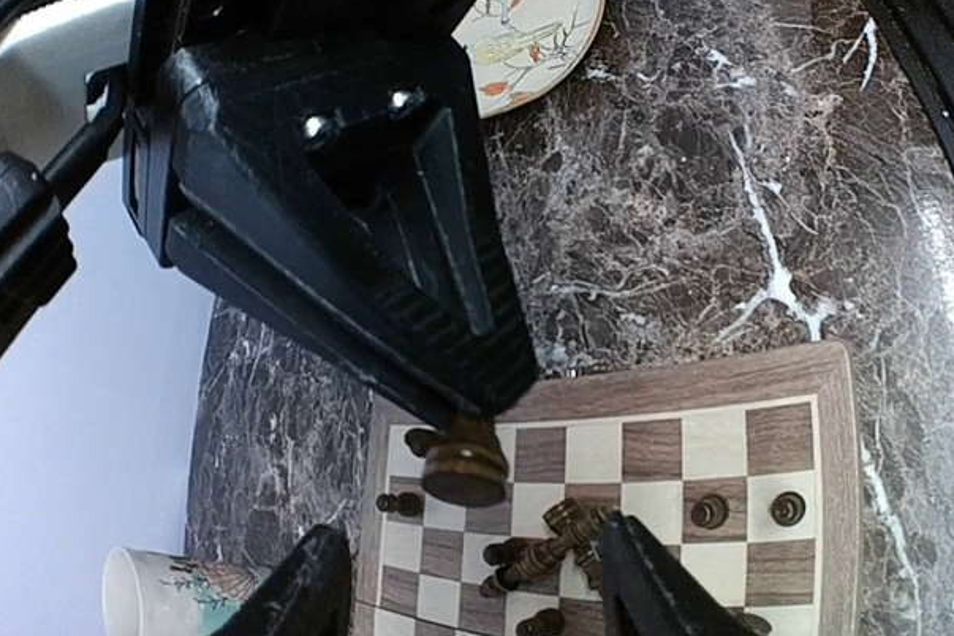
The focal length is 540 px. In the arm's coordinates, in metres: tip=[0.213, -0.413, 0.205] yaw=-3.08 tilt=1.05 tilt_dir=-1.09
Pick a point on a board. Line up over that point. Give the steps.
Board: pixel (749, 427)
Going straight down, the gripper lands at: (689, 521)
Gap right in the image ≈ 0.032 m
Gap up in the image ≈ 0.037 m
Image right, in the arm's axes = (cos(yaw), sin(yaw)) = (cos(-3.08), sin(-3.08)) = (-0.998, -0.062)
Image up, in the arm's axes = (-sin(yaw), cos(yaw)) = (0.062, -0.998)
Move = gap right × image right + gap up × image up = 0.032 × (-0.998, -0.062) + 0.037 × (0.062, -0.998) = (-0.030, -0.039) m
Target = tip + move = (0.213, -0.413) + (-0.030, -0.039) = (0.183, -0.452) m
Distance to move = √((-0.030)² + (-0.039)²) = 0.049 m
Lined up to begin with (within 0.02 m)? 0.049 ≥ 0.02, so no
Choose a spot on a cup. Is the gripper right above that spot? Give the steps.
Cup: pixel (157, 594)
Going straight down, the gripper lands at: (689, 521)
Gap right in the image ≈ -0.316 m
Gap up in the image ≈ -0.060 m
Image right, in the arm's axes = (cos(yaw), sin(yaw)) = (cos(-3.08), sin(-3.08)) = (-0.998, -0.062)
Image up, in the arm's axes = (-sin(yaw), cos(yaw)) = (0.062, -0.998)
Move = gap right × image right + gap up × image up = -0.316 × (-0.998, -0.062) + (-0.060) × (0.062, -0.998) = (0.312, 0.079) m
Target = tip + move = (0.213, -0.413) + (0.312, 0.079) = (0.525, -0.334) m
Distance to move = √(0.312² + 0.079²) = 0.322 m
Lined up (within 0.02 m)? 0.322 ≥ 0.02, so no
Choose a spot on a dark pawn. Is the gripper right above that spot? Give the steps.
Dark pawn: pixel (407, 503)
Going straight down, the gripper lands at: (689, 521)
Gap right in the image ≈ -0.162 m
Gap up in the image ≈ 0.020 m
Image right, in the arm's axes = (cos(yaw), sin(yaw)) = (cos(-3.08), sin(-3.08)) = (-0.998, -0.062)
Image up, in the arm's axes = (-sin(yaw), cos(yaw)) = (0.062, -0.998)
Move = gap right × image right + gap up × image up = -0.162 × (-0.998, -0.062) + 0.020 × (0.062, -0.998) = (0.163, -0.010) m
Target = tip + move = (0.213, -0.413) + (0.163, -0.010) = (0.376, -0.423) m
Distance to move = √(0.163² + (-0.010)²) = 0.163 m
Lined up (within 0.02 m)? 0.163 ≥ 0.02, so no
